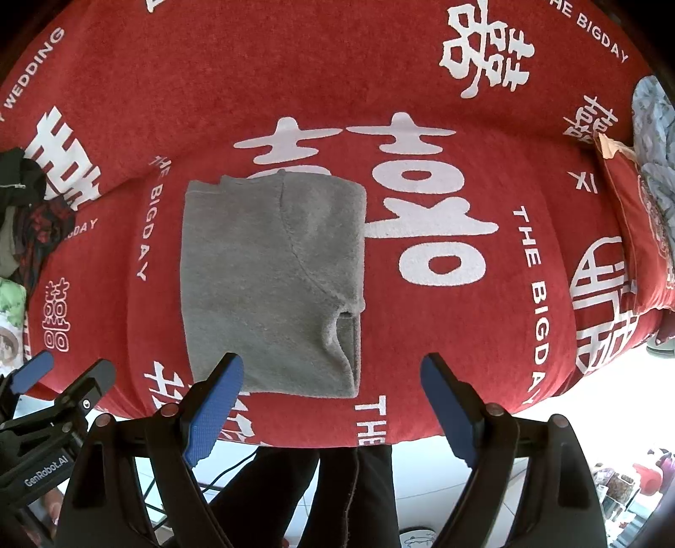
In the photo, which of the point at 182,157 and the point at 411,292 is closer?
the point at 411,292

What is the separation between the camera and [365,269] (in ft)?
1.075

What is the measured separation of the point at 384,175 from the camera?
1.169 ft

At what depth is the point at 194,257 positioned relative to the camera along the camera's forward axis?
0.983 feet

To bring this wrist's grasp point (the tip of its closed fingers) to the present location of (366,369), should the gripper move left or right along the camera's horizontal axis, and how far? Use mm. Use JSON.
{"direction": "right", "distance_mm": 44}

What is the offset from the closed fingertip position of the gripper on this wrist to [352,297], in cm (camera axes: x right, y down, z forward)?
(2.3, -2.6, 15.3)

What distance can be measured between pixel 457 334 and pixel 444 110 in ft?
1.234

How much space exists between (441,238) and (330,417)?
0.285m

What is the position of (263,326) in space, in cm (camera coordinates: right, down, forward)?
(-7.3, 4.3, 27.5)

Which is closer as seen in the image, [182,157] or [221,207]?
[221,207]

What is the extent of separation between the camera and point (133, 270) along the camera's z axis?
15.17 inches

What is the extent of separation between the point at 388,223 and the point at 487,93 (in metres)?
0.315

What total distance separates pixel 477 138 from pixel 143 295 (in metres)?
0.660

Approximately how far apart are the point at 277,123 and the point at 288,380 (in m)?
0.409

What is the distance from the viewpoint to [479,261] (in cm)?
32.0

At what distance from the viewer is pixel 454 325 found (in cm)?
31.0

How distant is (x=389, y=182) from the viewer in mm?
353

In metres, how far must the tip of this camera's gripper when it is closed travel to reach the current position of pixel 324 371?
0.142

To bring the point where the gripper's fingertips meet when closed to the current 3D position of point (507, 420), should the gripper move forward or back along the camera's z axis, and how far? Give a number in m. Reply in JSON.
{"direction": "back", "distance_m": 0.062}

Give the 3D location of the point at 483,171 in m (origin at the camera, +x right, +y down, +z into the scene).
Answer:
(0.257, -0.195, 0.352)

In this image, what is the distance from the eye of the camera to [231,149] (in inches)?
15.79

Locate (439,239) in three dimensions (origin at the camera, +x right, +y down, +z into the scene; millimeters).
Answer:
(149, -66, 330)

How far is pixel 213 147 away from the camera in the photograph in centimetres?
40.1

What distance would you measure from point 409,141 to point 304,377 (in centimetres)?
38.8
